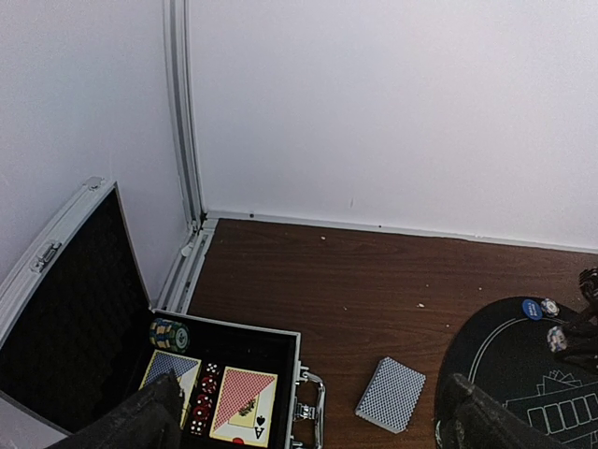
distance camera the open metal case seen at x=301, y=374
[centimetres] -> 35.1 centimetres
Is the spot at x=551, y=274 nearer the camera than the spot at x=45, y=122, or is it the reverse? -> the spot at x=45, y=122
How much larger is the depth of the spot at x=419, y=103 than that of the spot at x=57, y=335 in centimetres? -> 27.4 centimetres
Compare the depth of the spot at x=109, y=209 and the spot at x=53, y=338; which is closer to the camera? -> the spot at x=53, y=338
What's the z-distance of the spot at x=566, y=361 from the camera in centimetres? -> 26.5 centimetres
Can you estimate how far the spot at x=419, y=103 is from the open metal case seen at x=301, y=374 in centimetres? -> 45.0 centimetres
